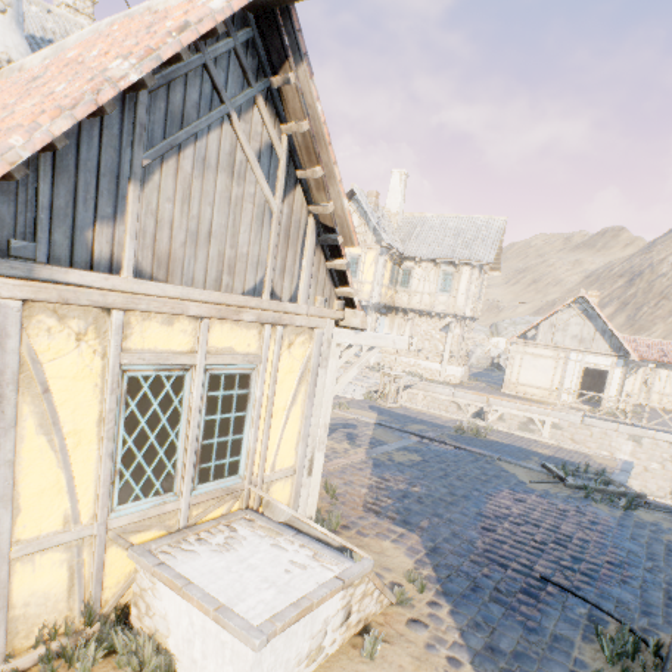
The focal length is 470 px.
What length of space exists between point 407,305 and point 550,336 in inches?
321

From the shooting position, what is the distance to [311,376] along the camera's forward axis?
5.86 metres

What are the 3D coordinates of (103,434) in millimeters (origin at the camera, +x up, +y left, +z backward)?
(-806, 1893, -3716)

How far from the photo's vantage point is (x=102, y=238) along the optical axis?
359cm

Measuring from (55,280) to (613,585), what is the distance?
7479mm

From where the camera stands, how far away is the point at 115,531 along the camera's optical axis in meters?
3.90

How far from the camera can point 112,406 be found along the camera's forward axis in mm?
3733

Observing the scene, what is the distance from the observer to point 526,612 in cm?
525

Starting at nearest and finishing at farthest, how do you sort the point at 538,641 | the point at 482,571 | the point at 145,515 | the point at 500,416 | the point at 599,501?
1. the point at 145,515
2. the point at 538,641
3. the point at 482,571
4. the point at 599,501
5. the point at 500,416

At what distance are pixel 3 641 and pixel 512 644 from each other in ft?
15.1

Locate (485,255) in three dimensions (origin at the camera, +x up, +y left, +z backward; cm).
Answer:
(435, -832, -2730)

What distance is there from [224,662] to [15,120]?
415 centimetres

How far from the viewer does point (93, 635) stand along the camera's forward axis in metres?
3.74

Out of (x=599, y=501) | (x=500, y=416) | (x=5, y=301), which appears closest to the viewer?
(x=5, y=301)

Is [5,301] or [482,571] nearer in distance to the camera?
[5,301]

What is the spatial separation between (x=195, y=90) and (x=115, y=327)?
2.07 metres

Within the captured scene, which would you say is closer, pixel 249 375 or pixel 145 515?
pixel 145 515

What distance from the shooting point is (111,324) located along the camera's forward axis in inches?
145

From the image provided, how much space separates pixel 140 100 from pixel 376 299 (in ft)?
76.8

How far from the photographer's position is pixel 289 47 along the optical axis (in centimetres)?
448

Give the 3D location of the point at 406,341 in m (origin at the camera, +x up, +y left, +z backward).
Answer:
(-0.11, -1.00, -6.90)

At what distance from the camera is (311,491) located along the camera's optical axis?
6298 millimetres

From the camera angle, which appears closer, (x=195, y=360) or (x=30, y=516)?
(x=30, y=516)
